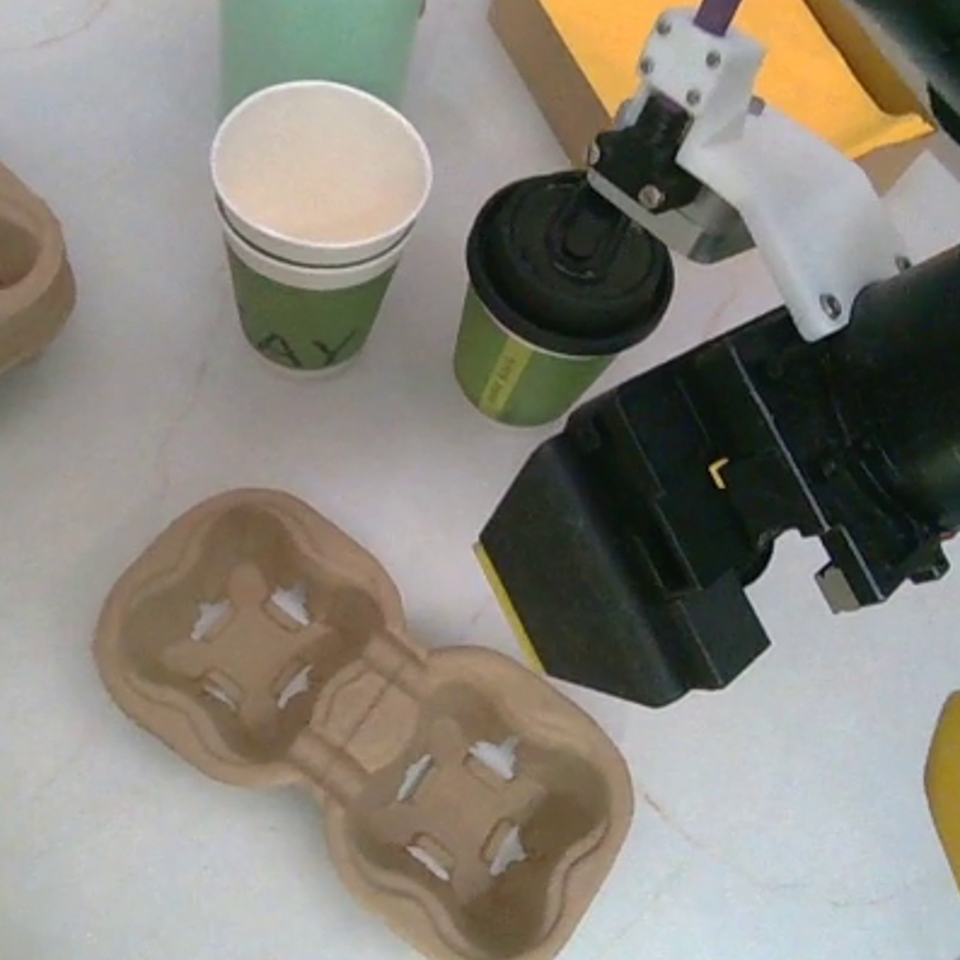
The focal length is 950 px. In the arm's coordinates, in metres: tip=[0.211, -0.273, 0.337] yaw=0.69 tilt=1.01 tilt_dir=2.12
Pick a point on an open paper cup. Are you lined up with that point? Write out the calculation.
Open paper cup: at (317, 223)
Going straight down, the gripper lands at: (280, 909)
Error right in the image ≈ -0.010 m (measured in the arm's xy plane; from this camera angle, the point appears right of the landing spot)
Error up in the image ≈ 0.236 m
Image right, in the arm's axes = (cos(yaw), sin(yaw)) = (cos(0.69), sin(0.69)) = (0.771, 0.637)
Image up, in the arm's axes = (-sin(yaw), cos(yaw)) = (-0.637, 0.771)
Move = error right × image right + error up × image up = -0.010 × (0.771, 0.637) + 0.236 × (-0.637, 0.771) = (-0.158, 0.176) m
Target = tip + move = (0.211, -0.273) + (-0.158, 0.176) = (0.053, -0.097) m
Distance to move = √((-0.158)² + 0.176²) = 0.237 m
Lined up (within 0.02 m)? 0.237 ≥ 0.02, so no
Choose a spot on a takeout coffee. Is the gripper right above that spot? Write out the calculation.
Takeout coffee: at (557, 308)
Going straight down, the gripper lands at: (280, 909)
Error right in the image ≈ 0.087 m
Error up in the image ≈ 0.208 m
Image right, in the arm's axes = (cos(yaw), sin(yaw)) = (cos(0.69), sin(0.69)) = (0.771, 0.637)
Image up, in the arm's axes = (-sin(yaw), cos(yaw)) = (-0.637, 0.771)
Move = error right × image right + error up × image up = 0.087 × (0.771, 0.637) + 0.208 × (-0.637, 0.771) = (-0.065, 0.216) m
Target = tip + move = (0.211, -0.273) + (-0.065, 0.216) = (0.146, -0.057) m
Distance to move = √((-0.065)² + 0.216²) = 0.226 m
Lined up (within 0.02 m)? 0.226 ≥ 0.02, so no
